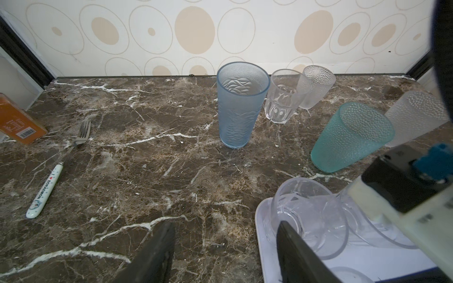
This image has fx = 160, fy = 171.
Relative to the TCP, is the white handle off to the right? Yes or no?
no
i need the depth for the white handle
No need to be exact.
Around 25 cm.
Self-check: in my camera frame, up or down to aim at the tall blue tumbler located at (243, 80)?
Up, toward the tall blue tumbler located at (243, 80).
In the direction the gripper is pointing, how far off is the tall blue tumbler located at (243, 80)? No need to be exact.
24 cm ahead.
By how much, and which way, is the tall blue tumbler located at (243, 80) off to the side of the gripper? No need to be exact.
Best guess: 4 cm to the right.
